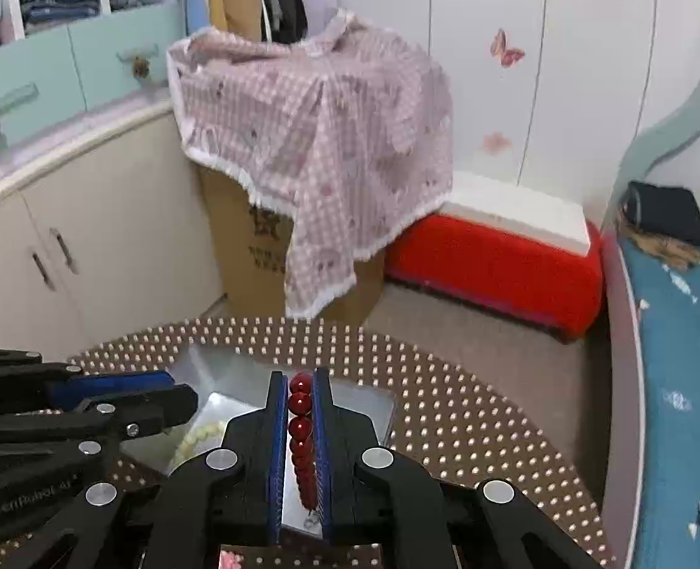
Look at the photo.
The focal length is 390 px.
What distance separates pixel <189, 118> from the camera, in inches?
33.9 inches
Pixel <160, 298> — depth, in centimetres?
104.3 centimetres
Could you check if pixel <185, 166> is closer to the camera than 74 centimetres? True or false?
false
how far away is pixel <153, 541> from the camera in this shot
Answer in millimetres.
49 millimetres
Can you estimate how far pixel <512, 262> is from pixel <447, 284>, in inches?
10.2 inches
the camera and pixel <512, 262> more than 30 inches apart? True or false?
true
